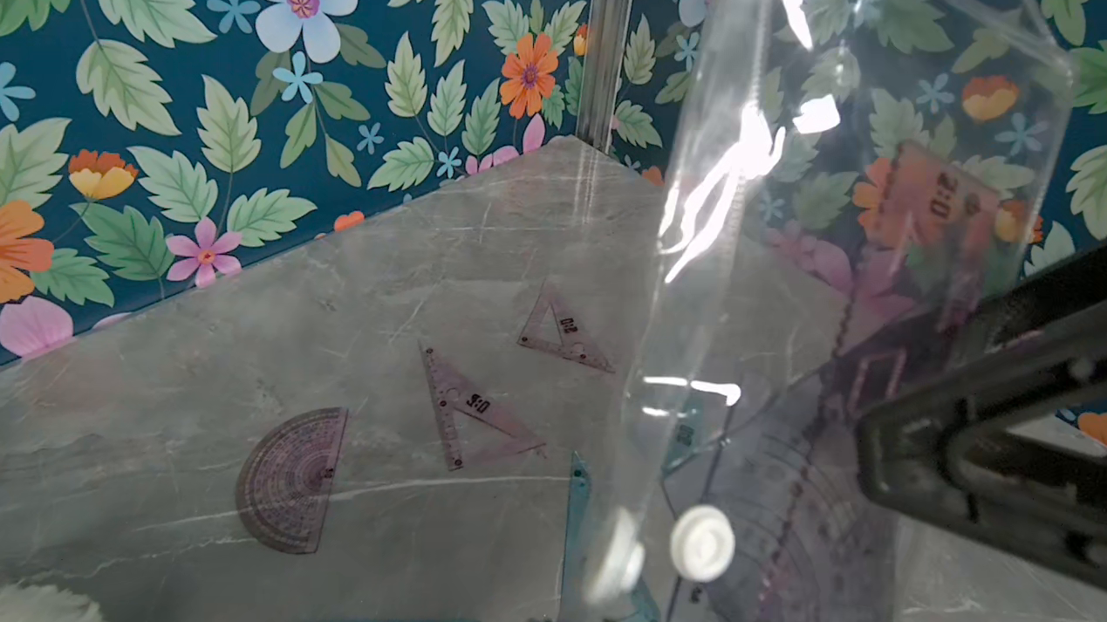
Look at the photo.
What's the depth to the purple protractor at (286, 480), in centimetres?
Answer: 37.2 centimetres
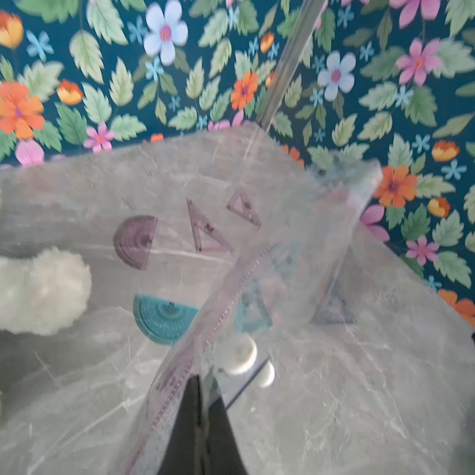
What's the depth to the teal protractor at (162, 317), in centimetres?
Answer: 35.5 centimetres
